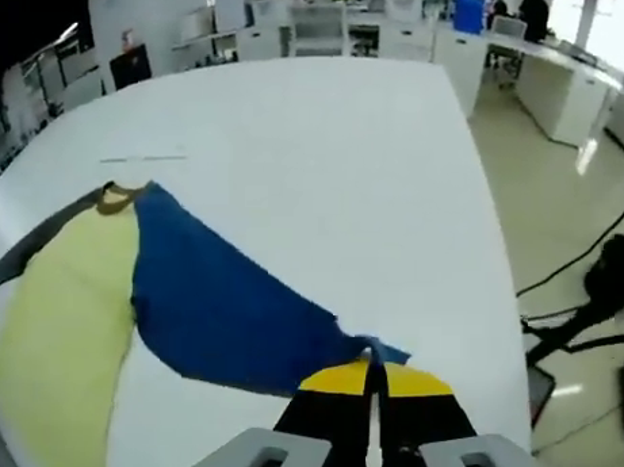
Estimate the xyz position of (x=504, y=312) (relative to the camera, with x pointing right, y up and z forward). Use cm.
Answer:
(16.3, -7.1, 20.2)

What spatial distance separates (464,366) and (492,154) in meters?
2.05

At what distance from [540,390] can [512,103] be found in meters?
3.10

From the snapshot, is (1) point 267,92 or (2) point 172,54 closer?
(1) point 267,92

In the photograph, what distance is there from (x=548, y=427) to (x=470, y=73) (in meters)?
2.26

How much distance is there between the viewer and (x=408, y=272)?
24.7cm

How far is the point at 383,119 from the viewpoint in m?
0.45

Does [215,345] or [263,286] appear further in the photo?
[263,286]

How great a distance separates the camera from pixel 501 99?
249.5cm

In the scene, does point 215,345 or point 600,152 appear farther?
point 600,152

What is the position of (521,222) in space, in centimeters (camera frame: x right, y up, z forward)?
(114.5, 5.9, 127.8)

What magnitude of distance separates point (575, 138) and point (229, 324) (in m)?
2.98

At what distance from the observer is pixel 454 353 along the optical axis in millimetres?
188

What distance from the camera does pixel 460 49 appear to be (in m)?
1.55

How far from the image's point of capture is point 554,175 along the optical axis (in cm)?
152.3

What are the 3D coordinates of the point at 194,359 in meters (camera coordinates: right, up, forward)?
(-0.102, -0.102, 0.210)

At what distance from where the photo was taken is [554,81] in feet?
5.28

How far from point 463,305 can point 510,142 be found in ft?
7.63

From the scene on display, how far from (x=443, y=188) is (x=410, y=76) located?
476mm

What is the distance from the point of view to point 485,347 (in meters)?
0.19

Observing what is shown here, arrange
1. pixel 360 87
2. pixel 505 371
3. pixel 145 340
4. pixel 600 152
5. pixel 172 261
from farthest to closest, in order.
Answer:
pixel 600 152 > pixel 360 87 > pixel 172 261 > pixel 145 340 > pixel 505 371

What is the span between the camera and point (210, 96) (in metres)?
0.64

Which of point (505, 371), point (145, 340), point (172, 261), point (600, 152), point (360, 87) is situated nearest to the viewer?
point (505, 371)
